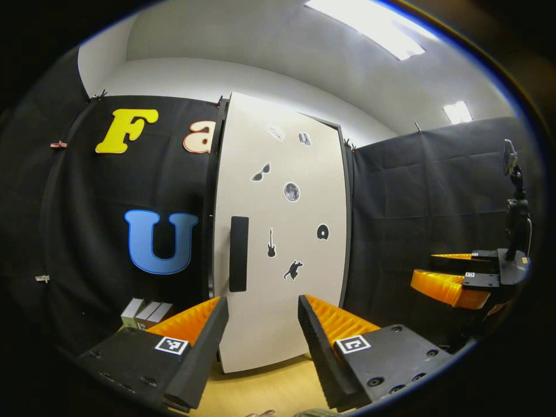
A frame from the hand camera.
Tell me which of the spot at (324,76) and the spot at (383,238) sits nearer to the lens. The spot at (383,238).
Now determine: the spot at (348,128) or the spot at (144,165), which is farther from the camera? The spot at (348,128).
By what amount is the spot at (372,244) deeper than the spot at (397,253)? Approximately 0.145 m.
How far into the scene is the spot at (416,172), counting from the camera? Approximately 0.911 m.
What's the straight distance from the spot at (372,244) over to the spot at (324,76)? Approximately 1.919 m.
How much distance lies between the spot at (383,238) and the spot at (416,172), point to point? Approximately 0.526 m.
